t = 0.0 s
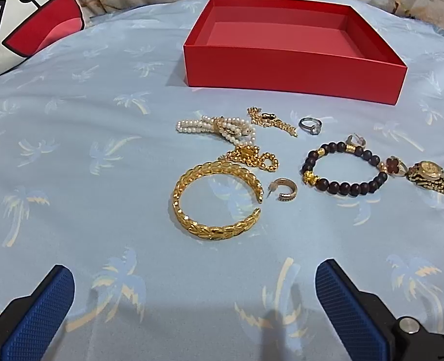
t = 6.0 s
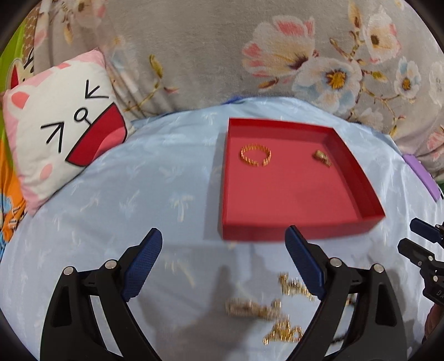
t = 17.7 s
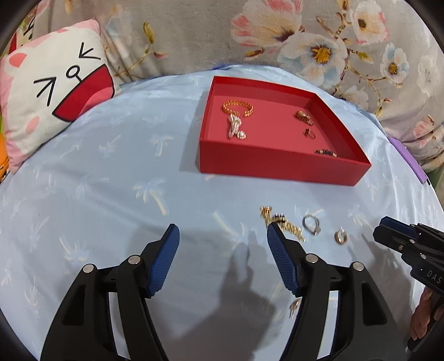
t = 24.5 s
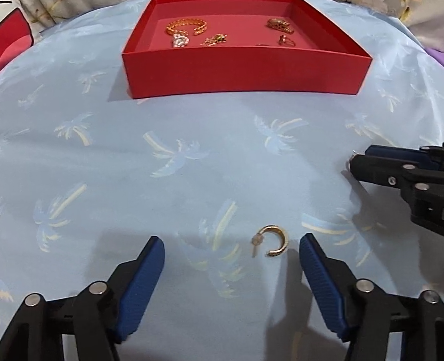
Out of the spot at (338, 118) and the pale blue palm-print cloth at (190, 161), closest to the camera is the pale blue palm-print cloth at (190, 161).
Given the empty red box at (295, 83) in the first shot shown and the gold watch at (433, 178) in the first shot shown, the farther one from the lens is the empty red box.
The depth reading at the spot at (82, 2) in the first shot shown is 22.0 in.
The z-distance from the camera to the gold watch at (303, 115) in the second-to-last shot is 12.0 in.
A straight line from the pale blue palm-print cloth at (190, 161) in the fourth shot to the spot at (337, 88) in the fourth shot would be 6.9 in long.
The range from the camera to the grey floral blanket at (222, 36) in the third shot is 12.8 in.
